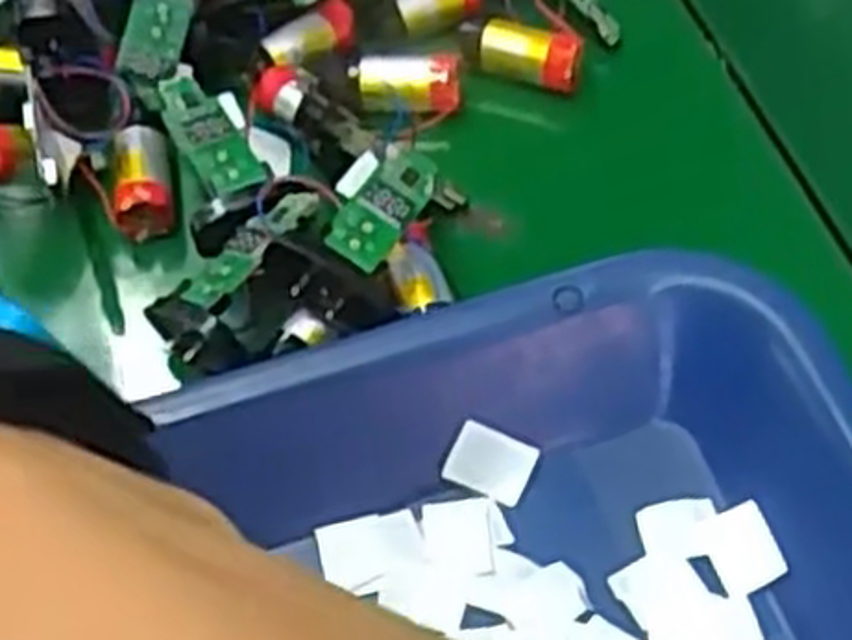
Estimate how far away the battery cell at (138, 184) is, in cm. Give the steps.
Edge pixels: (135, 125), (146, 242)
Physical size ≈ 3.2 cm
Size in pixels = sqrt((146 - 135)^2 + (242 - 125)^2) = 118 px
Focal length ≈ 1300 px
Distance = focal length * physical size / size in pixels = 1300 * 3.2 / 118 = 35.3 cm
